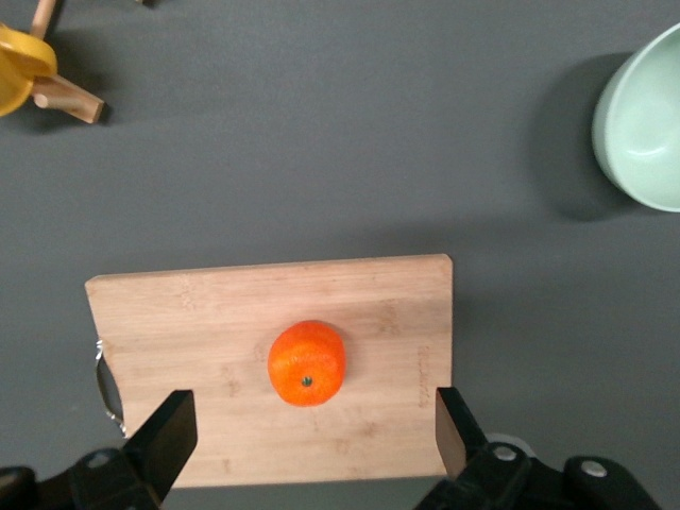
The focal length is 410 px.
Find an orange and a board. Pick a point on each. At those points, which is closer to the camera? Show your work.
Orange: pixel (305, 363), depth ≈ 33.3 cm
Board: pixel (197, 329), depth ≈ 38.5 cm
Compare the depths: 33.3 < 38.5
Closer: orange
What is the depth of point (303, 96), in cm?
33.7
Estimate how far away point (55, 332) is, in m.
0.399
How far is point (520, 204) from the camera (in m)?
0.362
